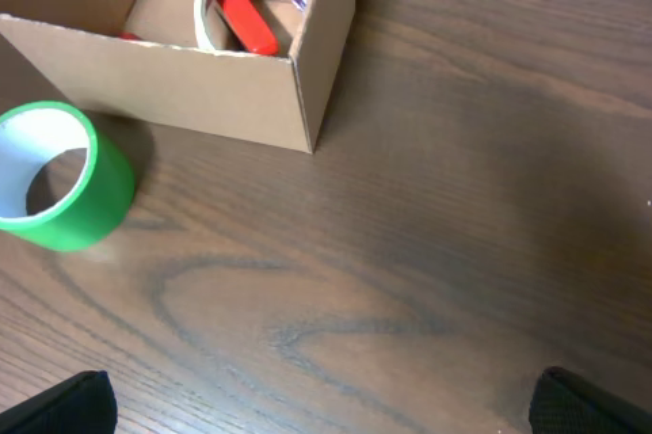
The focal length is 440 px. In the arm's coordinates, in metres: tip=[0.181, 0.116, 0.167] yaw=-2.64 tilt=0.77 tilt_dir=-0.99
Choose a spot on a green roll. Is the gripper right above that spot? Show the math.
Green roll: pixel (45, 129)
Going straight down, the gripper lands at: (343, 398)
Offset right in the image ≈ -0.204 m
Offset up in the image ≈ 0.173 m
Image right, in the arm's axes = (cos(yaw), sin(yaw)) = (cos(-2.64), sin(-2.64)) = (-0.877, -0.481)
Image up, in the arm's axes = (-sin(yaw), cos(yaw)) = (0.481, -0.877)
Move = offset right · image right + offset up · image up = -0.204 · (-0.877, -0.481) + 0.173 · (0.481, -0.877) = (0.262, -0.054) m
New position = tip + move = (0.181, 0.116) + (0.262, -0.054) = (0.443, 0.062) m
Distance to move = √(0.262² + (-0.054)²) = 0.268 m
Lined up (within 0.02 m)? 0.268 ≥ 0.02, so no
